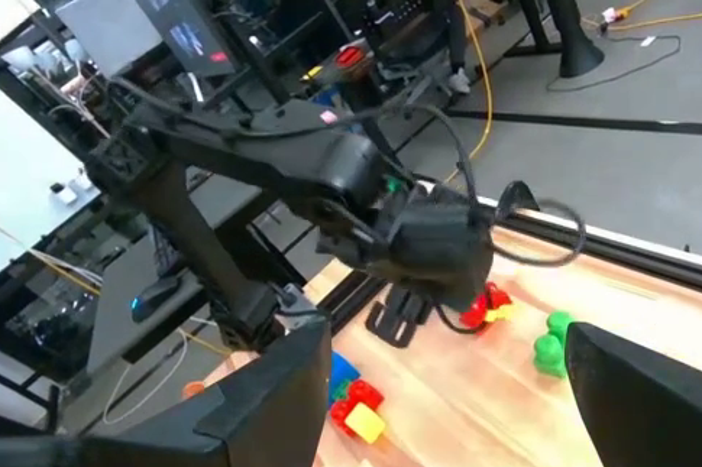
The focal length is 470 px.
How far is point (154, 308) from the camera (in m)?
0.99
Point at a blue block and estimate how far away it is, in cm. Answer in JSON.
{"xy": [345, 373], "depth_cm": 61.6}
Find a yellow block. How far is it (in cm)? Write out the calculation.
Position in the image: (366, 424)
Edges: (351, 410), (379, 434)
Size in the image = sqrt((379 - 351)**2 + (434 - 410)**2) = 37 px
Physical size ~ 4.2 cm
Depth = focal length * physical size / size in the image = 470 * 4.2 / 37 = 53.4 cm
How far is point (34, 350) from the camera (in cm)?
294.6
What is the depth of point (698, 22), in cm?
262.3
